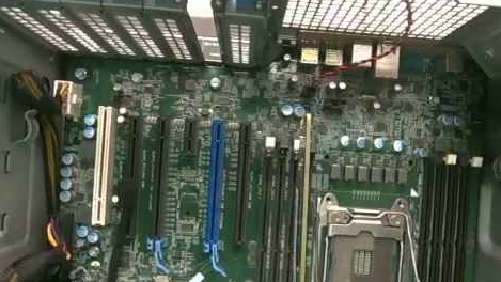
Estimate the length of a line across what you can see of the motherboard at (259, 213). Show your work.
Physical span ~ 26.5 cm
Edges: (75, 220), (421, 207)
Span in pixels = sqrt((421 - 75)**2 + (220 - 207)**2) = 346 px
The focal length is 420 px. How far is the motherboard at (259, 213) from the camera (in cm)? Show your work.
Distance from the camera = focal length * physical span / span in pixels = 420 * 26.5 / 346 = 32.2 cm
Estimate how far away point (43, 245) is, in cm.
30.5
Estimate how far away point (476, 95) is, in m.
0.333
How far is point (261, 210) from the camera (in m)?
0.321
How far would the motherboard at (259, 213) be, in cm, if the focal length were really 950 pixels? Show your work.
Distance from the camera = focal length * physical span / span in pixels = 950 * 26.5 / 346 = 72.8 cm
